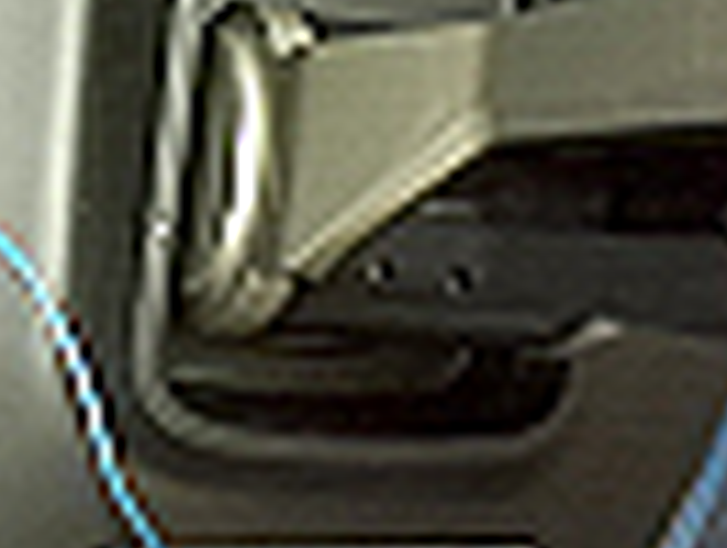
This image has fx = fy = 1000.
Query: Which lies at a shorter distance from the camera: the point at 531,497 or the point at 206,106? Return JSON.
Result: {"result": "point at 206,106"}
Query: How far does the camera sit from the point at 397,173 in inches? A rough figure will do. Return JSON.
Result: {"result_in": 10}
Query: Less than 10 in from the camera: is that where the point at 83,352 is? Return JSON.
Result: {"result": false}
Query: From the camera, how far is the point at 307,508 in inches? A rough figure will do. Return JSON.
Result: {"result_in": 17}
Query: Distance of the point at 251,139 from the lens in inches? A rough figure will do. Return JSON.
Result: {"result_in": 13}
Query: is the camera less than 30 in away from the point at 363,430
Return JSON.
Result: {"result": true}
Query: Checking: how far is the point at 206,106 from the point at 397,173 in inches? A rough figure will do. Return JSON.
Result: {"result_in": 5}
